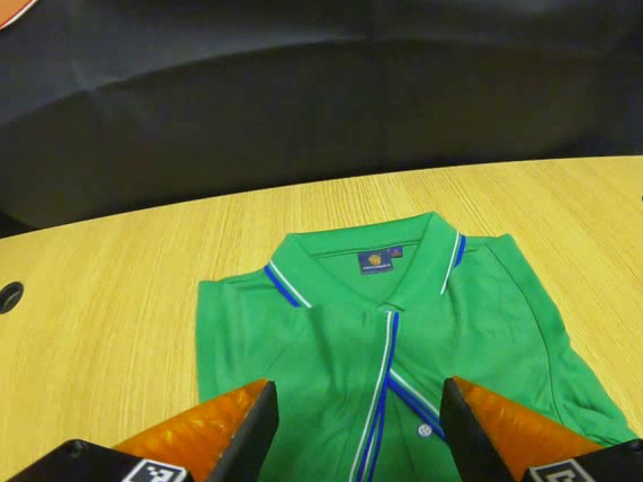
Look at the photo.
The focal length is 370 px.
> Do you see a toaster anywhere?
no
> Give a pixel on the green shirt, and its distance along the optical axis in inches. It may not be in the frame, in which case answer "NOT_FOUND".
(371, 374), 8.3 in
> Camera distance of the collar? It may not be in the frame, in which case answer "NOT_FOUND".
Looks like 11.6 in.
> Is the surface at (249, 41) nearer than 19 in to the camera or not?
yes
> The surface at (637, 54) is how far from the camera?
I'd estimate 9.9 in.
